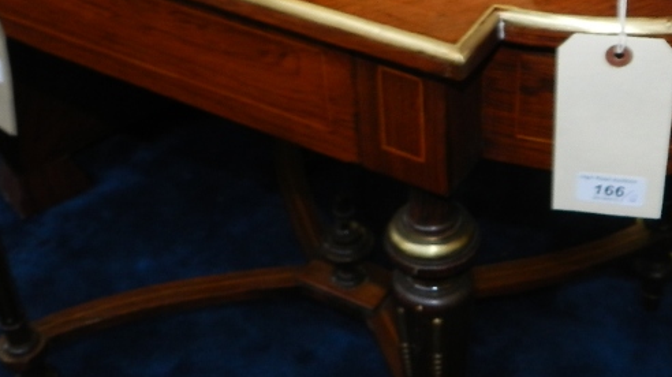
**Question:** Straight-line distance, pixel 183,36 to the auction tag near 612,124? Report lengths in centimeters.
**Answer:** Approximately 27.5 centimeters.

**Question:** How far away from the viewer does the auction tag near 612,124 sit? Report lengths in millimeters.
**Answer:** Approximately 966 millimeters.

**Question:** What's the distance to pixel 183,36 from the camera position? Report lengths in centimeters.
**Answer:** Approximately 106.3 centimeters.

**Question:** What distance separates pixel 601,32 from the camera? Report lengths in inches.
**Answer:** Approximately 36.8 inches.

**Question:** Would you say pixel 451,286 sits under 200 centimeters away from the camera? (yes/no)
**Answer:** Yes.

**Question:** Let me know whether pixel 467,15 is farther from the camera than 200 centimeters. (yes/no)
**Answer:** No.

